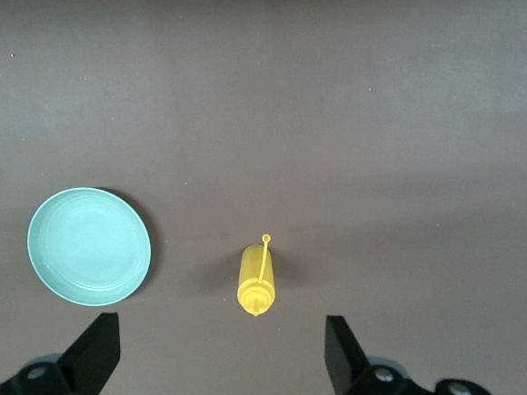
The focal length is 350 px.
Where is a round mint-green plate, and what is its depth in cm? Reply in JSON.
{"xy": [89, 247], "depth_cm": 57.6}
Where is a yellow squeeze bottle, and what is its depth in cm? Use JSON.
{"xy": [255, 293], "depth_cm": 43.6}
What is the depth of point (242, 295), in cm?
44.3
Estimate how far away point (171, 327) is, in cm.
60.7
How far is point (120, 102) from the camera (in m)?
0.54
